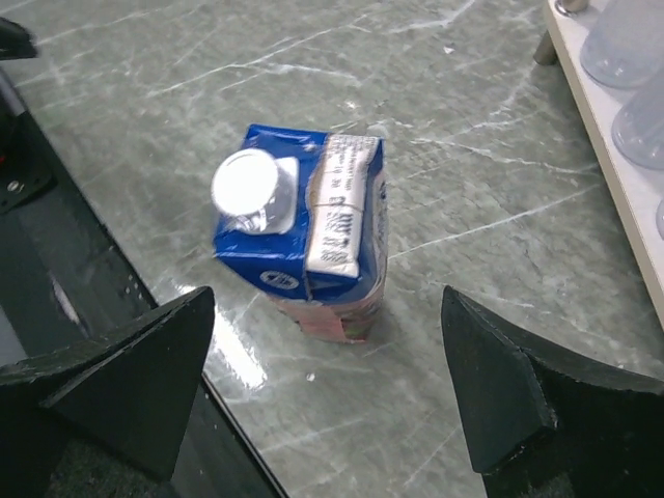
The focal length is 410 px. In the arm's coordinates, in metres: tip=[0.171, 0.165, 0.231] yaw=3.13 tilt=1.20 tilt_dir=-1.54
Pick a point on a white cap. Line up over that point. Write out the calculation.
White cap: at (245, 181)
Spot straight below the gripper: (363, 349)
Gap right in the picture: about -0.032 m
Gap up in the picture: about 0.045 m
Picture right, in the arm's axes = (cos(yaw), sin(yaw)) = (cos(3.13), sin(3.13)) = (-1.000, 0.012)
Picture up, in the arm's axes = (-sin(yaw), cos(yaw)) = (-0.012, -1.000)
Move = gap right * picture right + gap up * picture up = -0.032 * (-1.000, 0.012) + 0.045 * (-0.012, -1.000) = (0.031, -0.045) m
Target = tip + move = (0.171, 0.165) + (0.031, -0.045) = (0.202, 0.120) m
Distance to move = sqrt(0.031^2 + (-0.045)^2) = 0.055 m
Lined up to begin with (within 0.02 m)? 0.055 >= 0.02, so no
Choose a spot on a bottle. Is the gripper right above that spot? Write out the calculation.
Bottle: at (624, 47)
Spot straight below the gripper: (363, 349)
Gap right in the picture: about 0.218 m
Gap up in the picture: about 0.228 m
Picture right, in the arm's axes = (cos(yaw), sin(yaw)) = (cos(3.13), sin(3.13)) = (-1.000, 0.012)
Picture up, in the arm's axes = (-sin(yaw), cos(yaw)) = (-0.012, -1.000)
Move = gap right * picture right + gap up * picture up = 0.218 * (-1.000, 0.012) + 0.228 * (-0.012, -1.000) = (-0.221, -0.225) m
Target = tip + move = (0.171, 0.165) + (-0.221, -0.225) = (-0.050, -0.060) m
Distance to move = sqrt((-0.221)^2 + (-0.225)^2) = 0.315 m
Lined up (within 0.02 m)? 0.315 >= 0.02, so no
